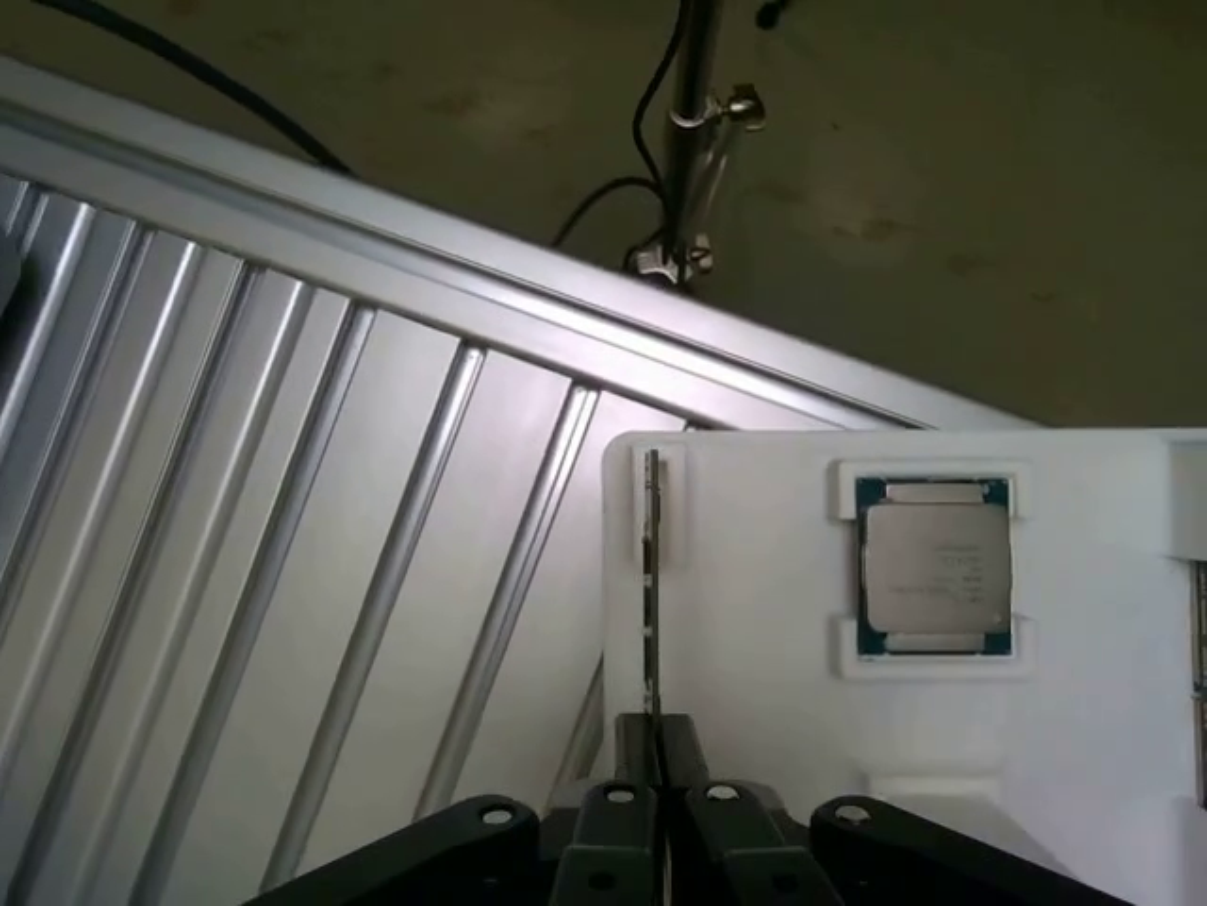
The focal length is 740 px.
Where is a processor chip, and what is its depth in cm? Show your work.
Location: (932, 536)
Edges: (933, 483), (936, 652)
Span in the image = sqrt((936 - 933)^2 + (652 - 483)^2) = 169 px
Physical span: about 5.0 cm
Depth = focal length * physical span / span in the image = 740 * 5.0 / 169 = 21.9 cm
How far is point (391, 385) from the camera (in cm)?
24.7
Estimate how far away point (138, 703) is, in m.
0.24
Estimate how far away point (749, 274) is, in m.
1.11
